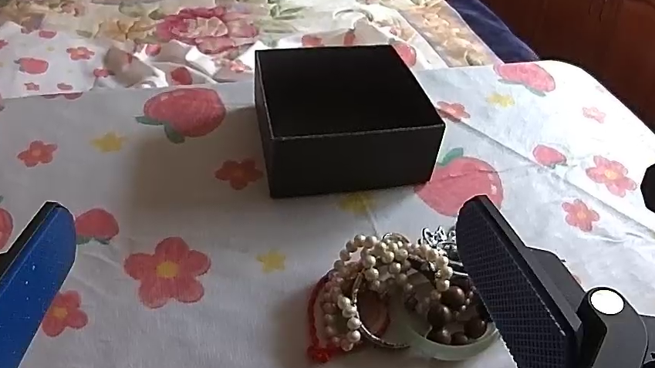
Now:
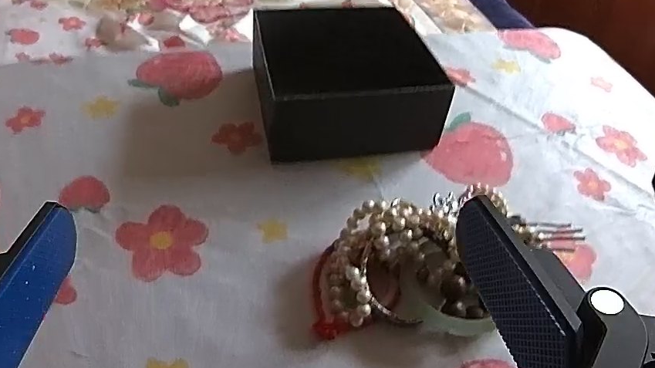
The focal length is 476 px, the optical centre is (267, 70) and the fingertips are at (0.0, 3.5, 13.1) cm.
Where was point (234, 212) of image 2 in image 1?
[235, 244]
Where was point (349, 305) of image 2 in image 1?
[341, 331]
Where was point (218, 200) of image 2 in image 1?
[221, 233]
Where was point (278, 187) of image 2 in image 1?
[277, 220]
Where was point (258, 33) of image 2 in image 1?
[259, 74]
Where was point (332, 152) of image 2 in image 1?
[329, 187]
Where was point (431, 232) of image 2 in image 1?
[419, 264]
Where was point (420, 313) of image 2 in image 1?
[407, 339]
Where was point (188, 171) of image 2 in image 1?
[192, 205]
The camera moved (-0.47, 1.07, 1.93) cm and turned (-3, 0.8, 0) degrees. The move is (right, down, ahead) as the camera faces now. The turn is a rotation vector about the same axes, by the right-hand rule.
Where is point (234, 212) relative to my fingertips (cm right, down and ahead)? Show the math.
Same point in image 1: (235, 244)
Lens distortion: small
Without the rotation = (235, 244) rotated by (3, -0.8, 0) degrees = (229, 216)
Shift in x = 229 - 234 = -5 px, too small to triangulate
Depth by eye ≈ 28.6 cm
Right of the camera ≈ -2.0 cm
Down from the camera ≈ 8.8 cm
From the fingertips = (right, down, depth) - fingertips = (-2.0, 8.8, 28.6) - (0.0, 3.5, 13.1) = (-2.0, 5.3, 15.5) cm
Between the fingers? no
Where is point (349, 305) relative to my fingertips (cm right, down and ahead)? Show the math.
Same point in image 1: (341, 331)
Lens distortion: too large to triangulate
Depth by eye ≈ 22.5 cm
Right of the camera ≈ 4.3 cm
Down from the camera ≈ 12.3 cm
From the fingertips = (right, down, depth) - fingertips = (4.3, 12.3, 22.5) - (0.0, 3.5, 13.1) = (4.3, 8.8, 9.4) cm
Between the fingers? no
